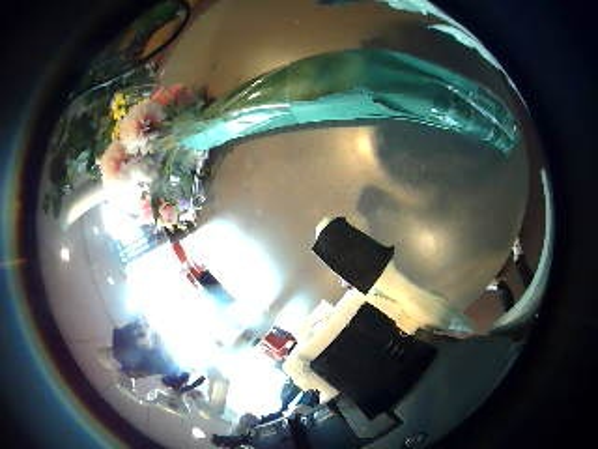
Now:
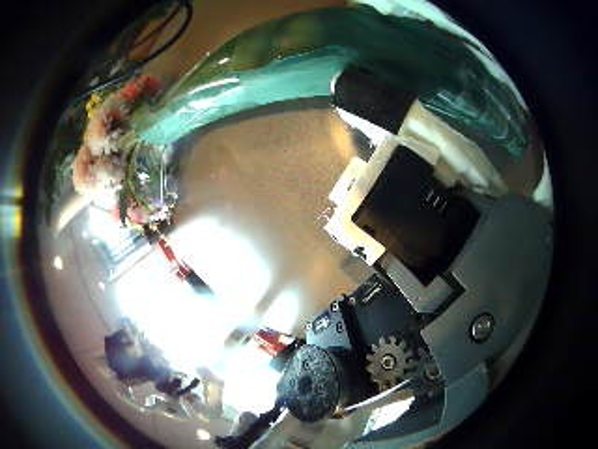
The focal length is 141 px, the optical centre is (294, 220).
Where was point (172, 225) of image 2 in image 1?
[196, 226]
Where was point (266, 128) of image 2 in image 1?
[298, 141]
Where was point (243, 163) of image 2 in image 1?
[274, 172]
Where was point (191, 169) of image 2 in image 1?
[218, 174]
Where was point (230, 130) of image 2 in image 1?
[262, 140]
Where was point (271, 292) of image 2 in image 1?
[285, 294]
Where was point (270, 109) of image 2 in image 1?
[305, 126]
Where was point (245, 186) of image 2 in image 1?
[274, 192]
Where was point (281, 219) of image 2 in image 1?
[306, 225]
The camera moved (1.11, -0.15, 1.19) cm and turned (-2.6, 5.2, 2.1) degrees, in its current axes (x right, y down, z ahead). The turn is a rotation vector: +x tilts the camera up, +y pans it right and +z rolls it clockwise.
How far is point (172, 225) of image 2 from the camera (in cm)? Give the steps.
In image 1: (196, 226)
Lens distortion: too large to triangulate
Depth ≈ 31.5 cm
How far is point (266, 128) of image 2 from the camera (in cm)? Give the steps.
In image 1: (298, 141)
Lens distortion: too large to triangulate
Depth ≈ 8.7 cm
